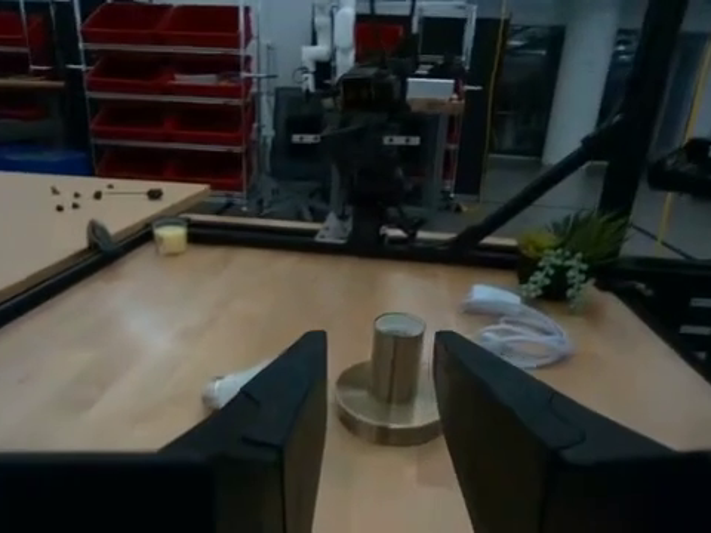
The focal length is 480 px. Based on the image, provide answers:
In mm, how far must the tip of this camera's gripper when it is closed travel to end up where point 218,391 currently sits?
299

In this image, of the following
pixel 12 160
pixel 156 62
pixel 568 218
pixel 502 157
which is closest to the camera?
pixel 568 218

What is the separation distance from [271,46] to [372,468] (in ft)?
12.547

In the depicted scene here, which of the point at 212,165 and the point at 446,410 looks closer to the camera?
the point at 446,410

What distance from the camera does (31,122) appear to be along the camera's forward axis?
3209 millimetres

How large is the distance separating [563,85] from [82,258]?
4676 millimetres

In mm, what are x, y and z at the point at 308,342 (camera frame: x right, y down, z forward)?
(-10, 16, 99)

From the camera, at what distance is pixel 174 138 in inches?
125.56

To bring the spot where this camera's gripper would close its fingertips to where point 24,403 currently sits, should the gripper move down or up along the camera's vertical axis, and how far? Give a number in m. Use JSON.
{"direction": "down", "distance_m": 0.092}

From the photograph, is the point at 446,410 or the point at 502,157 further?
the point at 502,157

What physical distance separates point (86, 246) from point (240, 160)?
270.3cm

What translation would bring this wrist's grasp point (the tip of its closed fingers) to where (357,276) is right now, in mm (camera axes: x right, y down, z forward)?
(-4, -6, 586)

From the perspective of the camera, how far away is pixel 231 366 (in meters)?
0.451

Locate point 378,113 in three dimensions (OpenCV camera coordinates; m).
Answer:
(0.028, -0.190, 0.600)

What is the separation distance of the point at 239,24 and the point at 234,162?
89.0 centimetres

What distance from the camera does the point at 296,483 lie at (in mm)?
70

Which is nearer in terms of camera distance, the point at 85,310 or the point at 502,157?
the point at 85,310

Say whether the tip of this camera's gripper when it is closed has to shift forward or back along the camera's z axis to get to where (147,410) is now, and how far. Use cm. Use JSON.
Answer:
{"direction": "forward", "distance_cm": 27.2}

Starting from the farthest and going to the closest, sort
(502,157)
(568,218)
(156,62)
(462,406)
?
(502,157) → (156,62) → (568,218) → (462,406)

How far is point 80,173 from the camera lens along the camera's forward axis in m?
3.164

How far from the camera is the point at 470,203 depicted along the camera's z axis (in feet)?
12.008

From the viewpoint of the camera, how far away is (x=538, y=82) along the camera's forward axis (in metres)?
4.468

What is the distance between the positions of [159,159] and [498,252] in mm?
3099

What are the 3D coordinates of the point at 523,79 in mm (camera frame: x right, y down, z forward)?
(1542, -1723, 4468)

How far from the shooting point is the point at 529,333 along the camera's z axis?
1.683ft

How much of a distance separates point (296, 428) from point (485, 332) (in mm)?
444

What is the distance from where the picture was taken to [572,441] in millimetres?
62
